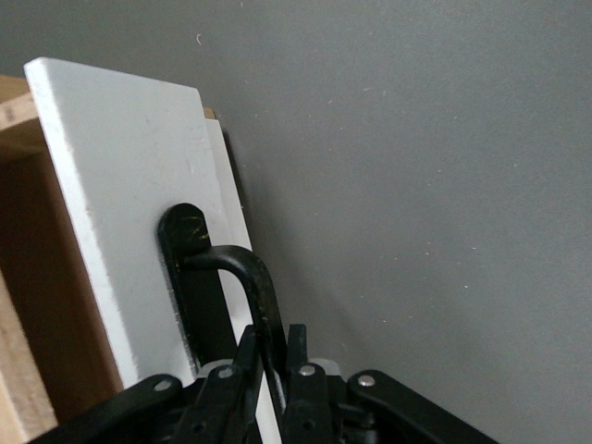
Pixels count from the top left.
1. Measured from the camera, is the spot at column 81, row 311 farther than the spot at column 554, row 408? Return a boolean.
False
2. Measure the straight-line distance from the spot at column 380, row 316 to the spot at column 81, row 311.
Around 22.2cm
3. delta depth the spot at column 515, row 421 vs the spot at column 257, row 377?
Around 15.5cm
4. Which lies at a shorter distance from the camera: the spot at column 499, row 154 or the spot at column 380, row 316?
The spot at column 499, row 154
